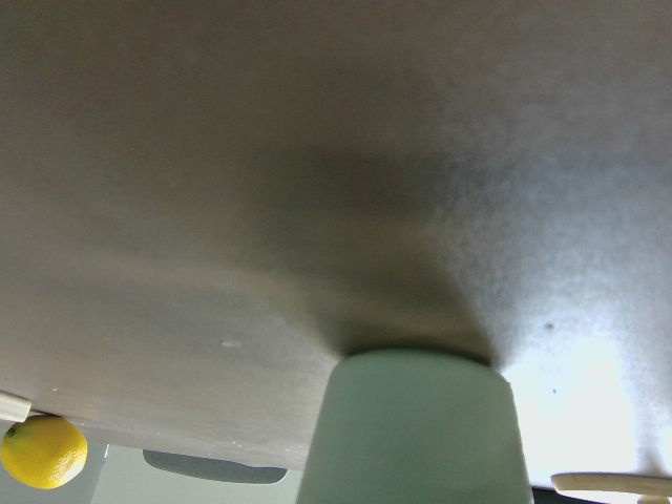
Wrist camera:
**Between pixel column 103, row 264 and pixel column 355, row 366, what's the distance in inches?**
2.9 in or so.

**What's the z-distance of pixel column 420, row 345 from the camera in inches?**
About 5.5 in.

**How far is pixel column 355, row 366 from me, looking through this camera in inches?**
About 5.5 in.

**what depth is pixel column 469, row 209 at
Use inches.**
Depth: 2.9 in.

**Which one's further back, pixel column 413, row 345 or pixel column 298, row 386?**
Pixel column 298, row 386 is the farther one.

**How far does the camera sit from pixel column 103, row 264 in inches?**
4.5 in, roughly.

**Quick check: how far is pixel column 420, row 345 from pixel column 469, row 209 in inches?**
2.8 in

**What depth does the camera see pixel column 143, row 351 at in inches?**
It's 7.4 in away.

